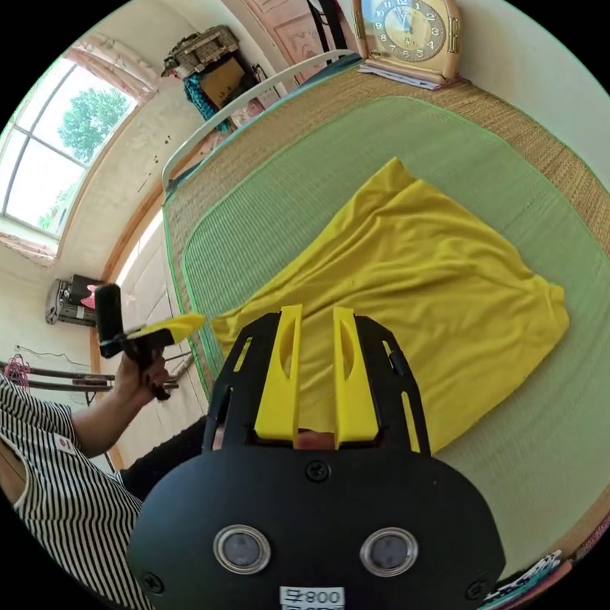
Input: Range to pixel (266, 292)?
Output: about 0.273 metres
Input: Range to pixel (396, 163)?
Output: about 0.240 metres
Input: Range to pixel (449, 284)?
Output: about 0.190 metres
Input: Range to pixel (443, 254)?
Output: about 0.195 metres
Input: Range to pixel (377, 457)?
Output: about 0.044 metres
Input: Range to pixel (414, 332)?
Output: about 0.195 metres
